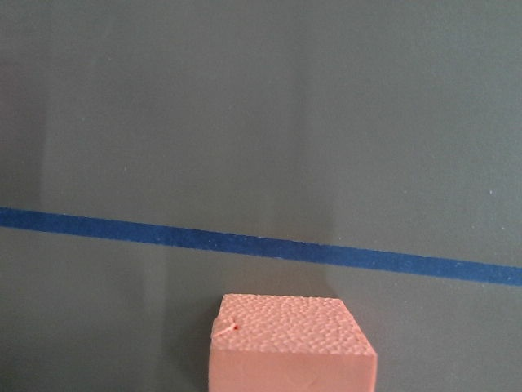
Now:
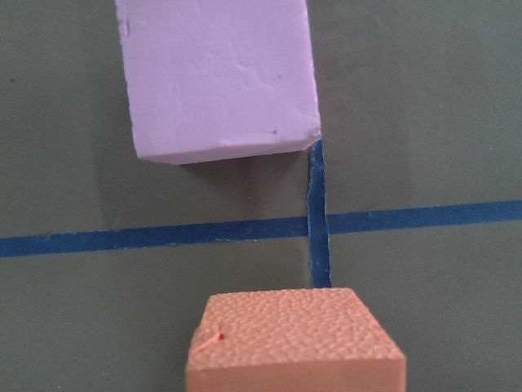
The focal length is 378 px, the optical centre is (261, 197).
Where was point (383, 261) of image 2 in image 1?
[5, 258]
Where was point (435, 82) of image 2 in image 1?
[81, 93]
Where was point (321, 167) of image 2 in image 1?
out of view
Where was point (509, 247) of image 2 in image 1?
[129, 268]
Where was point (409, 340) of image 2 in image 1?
[19, 338]
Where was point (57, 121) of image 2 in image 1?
out of view
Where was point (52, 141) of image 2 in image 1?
out of view
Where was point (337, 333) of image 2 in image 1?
moved
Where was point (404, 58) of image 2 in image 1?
[54, 64]
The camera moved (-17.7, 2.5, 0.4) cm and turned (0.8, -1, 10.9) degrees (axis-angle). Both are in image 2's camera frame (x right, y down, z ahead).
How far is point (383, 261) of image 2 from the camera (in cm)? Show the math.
In image 1: (5, 258)
Lens distortion: small
Without the rotation = (5, 258) rotated by (-0.8, 1, -10.9) degrees = (30, 309)
Shift in x = 30 - 383 = -353 px
Pixels from centre = 30 - 261 = -231 px
Depth = (focal length * move right - pixels from centre * move ahead) / shift = (378 * (-17.7) - (-231) * 0.4) / (-353) = (-6690.6 - (-92.4)) / (-353) = -6598.2 / (-353) = 18.7 cm
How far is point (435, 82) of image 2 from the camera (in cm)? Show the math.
In image 1: (81, 93)
Lens distortion: small
Without the rotation = (81, 93) rotated by (-0.8, 1, -10.9) degrees = (74, 134)
Shift in x = 74 - 435 = -361 px
Pixels from centre = 74 - 261 = -187 px
Depth = (focal length * move right - pixels from centre * move ahead) / shift = (378 * (-17.7) - (-187) * 0.4) / (-361) = (-6690.6 - (-74.8)) / (-361) = -6615.8 / (-361) = 18.3 cm
